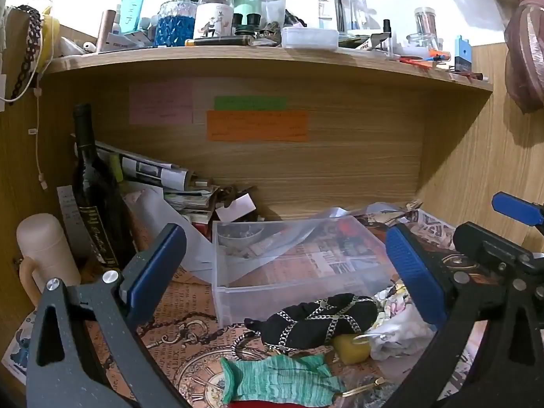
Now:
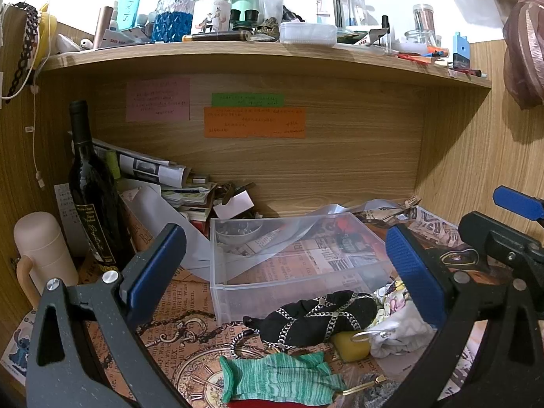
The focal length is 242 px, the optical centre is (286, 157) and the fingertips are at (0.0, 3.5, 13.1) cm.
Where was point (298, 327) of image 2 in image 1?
[299, 330]
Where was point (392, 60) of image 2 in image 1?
[394, 65]
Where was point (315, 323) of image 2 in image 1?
[316, 326]
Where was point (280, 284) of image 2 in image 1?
[282, 287]
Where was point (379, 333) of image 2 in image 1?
[379, 336]
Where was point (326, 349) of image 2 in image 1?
[326, 352]
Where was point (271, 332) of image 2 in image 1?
[272, 335]
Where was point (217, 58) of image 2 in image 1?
[219, 62]
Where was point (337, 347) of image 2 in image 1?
[338, 349]
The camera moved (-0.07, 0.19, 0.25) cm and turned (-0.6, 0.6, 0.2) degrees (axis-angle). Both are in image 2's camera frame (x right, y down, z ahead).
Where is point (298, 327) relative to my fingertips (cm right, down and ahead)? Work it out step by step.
Same point in image 1: (299, 330)
Lens distortion: too large to triangulate
Depth ~ 21.0 cm
Right of the camera ~ 1.3 cm
Down from the camera ~ 18.1 cm
Offset = (right, down, depth) - fingertips = (1.3, 18.1, 21.0) - (0.0, 3.5, 13.1) = (1.3, 14.6, 7.9) cm
Between the fingers? no
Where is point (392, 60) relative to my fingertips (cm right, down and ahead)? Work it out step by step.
Same point in image 1: (394, 65)
Lens distortion: too large to triangulate
Depth ~ 27.5 cm
Right of the camera ~ 13.9 cm
Down from the camera ~ -12.7 cm
Offset = (right, down, depth) - fingertips = (13.9, -12.7, 27.5) - (0.0, 3.5, 13.1) = (13.9, -16.2, 14.4) cm
Between the fingers? no
